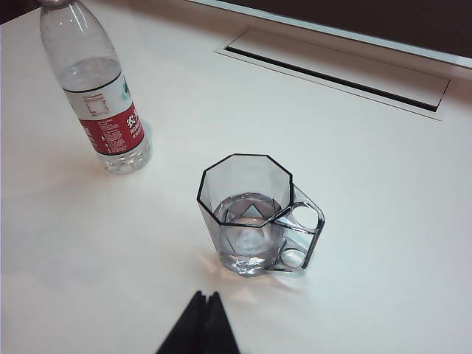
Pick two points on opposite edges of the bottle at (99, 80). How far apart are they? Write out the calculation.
True size ≈ 5.9 cm
Endpoints: (65, 94), (122, 71)
Size in the image = sqrt((122 - 65)^2 + (94 - 71)^2) = 61 px
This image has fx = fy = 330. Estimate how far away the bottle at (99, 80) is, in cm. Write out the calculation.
Depth = focal length * true size / size in the image = 330 * 5.9 / 61 = 31.9 cm
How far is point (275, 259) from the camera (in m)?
0.319
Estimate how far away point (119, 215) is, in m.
0.385
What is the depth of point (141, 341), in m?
0.294
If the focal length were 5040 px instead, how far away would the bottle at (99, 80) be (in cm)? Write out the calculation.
Depth = focal length * true size / size in the image = 5040 * 5.9 / 61 = 487.5 cm
